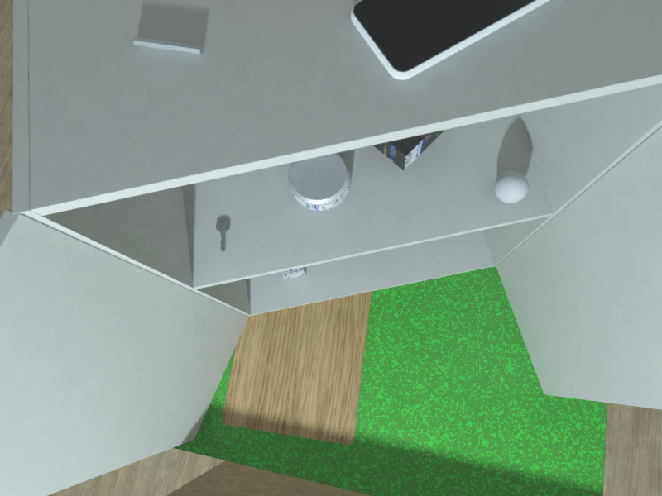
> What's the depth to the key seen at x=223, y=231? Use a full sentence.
The range from the camera to the key seen at x=223, y=231 is 647mm.
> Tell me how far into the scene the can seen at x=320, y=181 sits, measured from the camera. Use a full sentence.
The image puts the can seen at x=320, y=181 at a depth of 620mm.
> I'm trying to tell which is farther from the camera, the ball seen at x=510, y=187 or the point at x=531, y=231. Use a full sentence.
Between the point at x=531, y=231 and the ball seen at x=510, y=187, the one that lies farther from the camera is the point at x=531, y=231.
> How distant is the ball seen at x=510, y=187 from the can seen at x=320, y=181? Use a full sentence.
From the can seen at x=320, y=181 to the ball seen at x=510, y=187 it is 248mm.
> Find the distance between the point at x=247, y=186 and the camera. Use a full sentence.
In this image, the depth of the point at x=247, y=186 is roughly 666mm.
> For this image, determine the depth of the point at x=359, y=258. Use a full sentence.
In this image, the depth of the point at x=359, y=258 is roughly 946mm.
